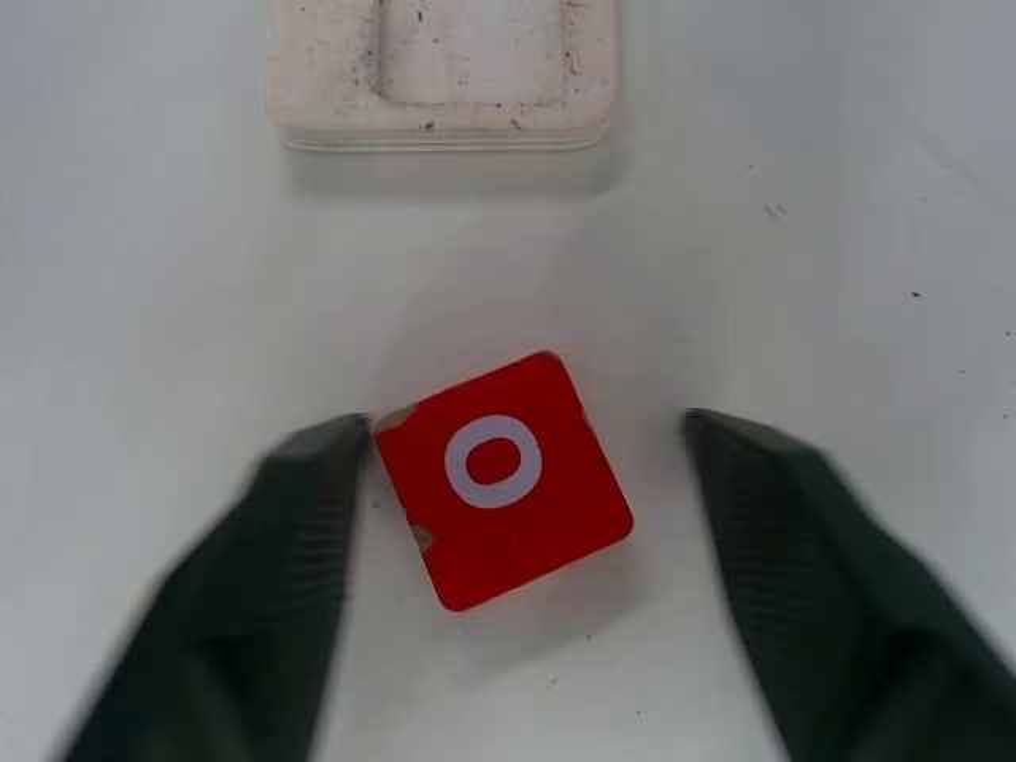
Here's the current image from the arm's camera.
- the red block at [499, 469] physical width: 30 mm
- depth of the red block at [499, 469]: 92 mm
